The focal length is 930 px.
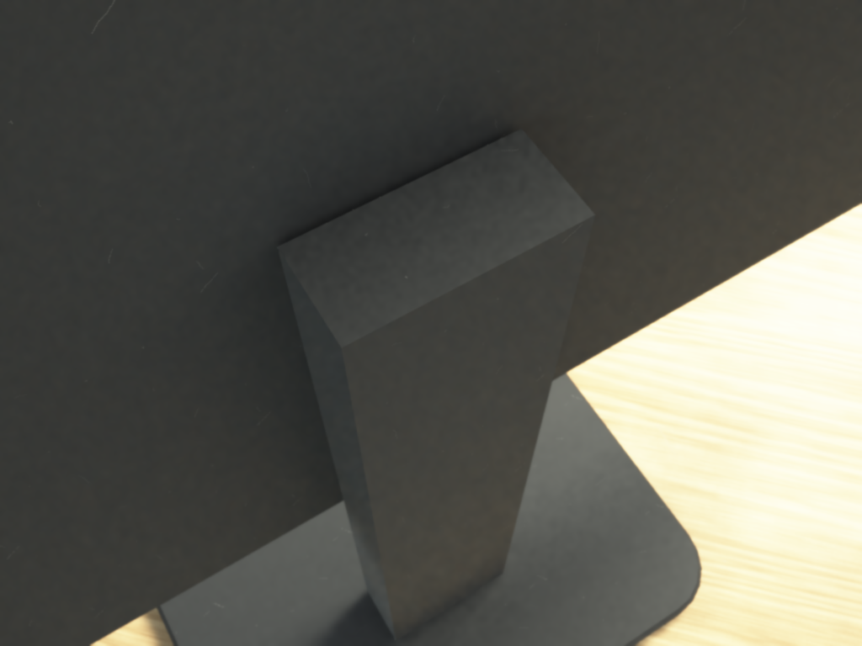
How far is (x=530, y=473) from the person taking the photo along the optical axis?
435 millimetres

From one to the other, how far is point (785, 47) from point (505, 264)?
106 mm

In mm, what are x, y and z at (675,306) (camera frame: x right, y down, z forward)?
(89, -6, 338)

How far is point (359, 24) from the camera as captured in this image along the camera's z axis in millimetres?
143

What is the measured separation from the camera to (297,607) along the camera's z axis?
0.406 m

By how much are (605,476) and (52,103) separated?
0.353 m

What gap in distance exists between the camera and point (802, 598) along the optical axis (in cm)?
41.7

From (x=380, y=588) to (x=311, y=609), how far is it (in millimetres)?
78

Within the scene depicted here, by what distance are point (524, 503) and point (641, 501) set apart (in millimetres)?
54

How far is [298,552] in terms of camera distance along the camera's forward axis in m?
0.418

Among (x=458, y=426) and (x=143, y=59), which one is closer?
(x=143, y=59)

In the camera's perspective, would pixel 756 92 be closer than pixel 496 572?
Yes

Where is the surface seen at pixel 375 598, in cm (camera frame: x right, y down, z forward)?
(-2.3, 11.4, 38.5)

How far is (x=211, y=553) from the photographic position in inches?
11.01

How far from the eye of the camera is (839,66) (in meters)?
0.252

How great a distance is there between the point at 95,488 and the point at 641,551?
0.276 metres

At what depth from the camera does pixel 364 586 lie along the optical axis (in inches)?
16.15

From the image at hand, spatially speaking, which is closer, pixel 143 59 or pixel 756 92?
pixel 143 59

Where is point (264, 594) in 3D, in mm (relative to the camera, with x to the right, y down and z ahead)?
(-73, 119, 409)

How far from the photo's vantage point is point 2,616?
9.29 inches

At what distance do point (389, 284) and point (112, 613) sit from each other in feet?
0.539

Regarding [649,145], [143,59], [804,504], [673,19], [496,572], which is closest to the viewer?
[143,59]

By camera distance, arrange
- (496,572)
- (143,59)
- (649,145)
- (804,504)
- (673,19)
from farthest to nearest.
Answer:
(804,504), (496,572), (649,145), (673,19), (143,59)
